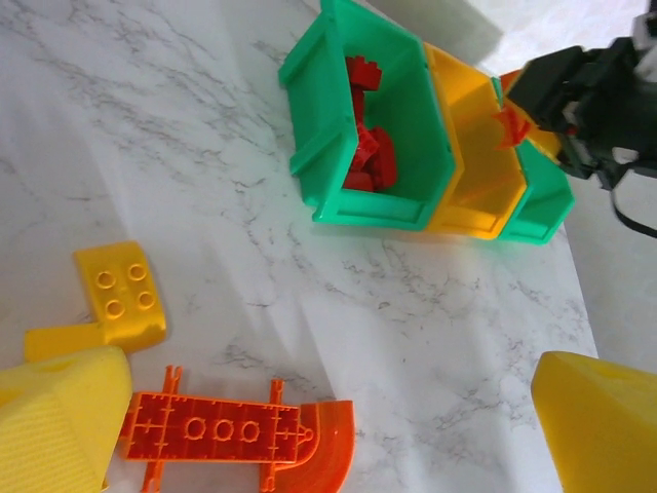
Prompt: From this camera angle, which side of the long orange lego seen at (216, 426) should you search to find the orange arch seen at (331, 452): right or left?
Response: Right

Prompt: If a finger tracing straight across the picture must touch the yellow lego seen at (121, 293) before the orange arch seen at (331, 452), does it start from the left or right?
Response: Left

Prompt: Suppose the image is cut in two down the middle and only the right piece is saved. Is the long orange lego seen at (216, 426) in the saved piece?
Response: No

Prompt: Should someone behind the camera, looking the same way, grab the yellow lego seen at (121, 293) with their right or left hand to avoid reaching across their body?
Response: Left

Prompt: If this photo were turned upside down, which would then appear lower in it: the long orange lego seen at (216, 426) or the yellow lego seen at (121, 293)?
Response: The yellow lego

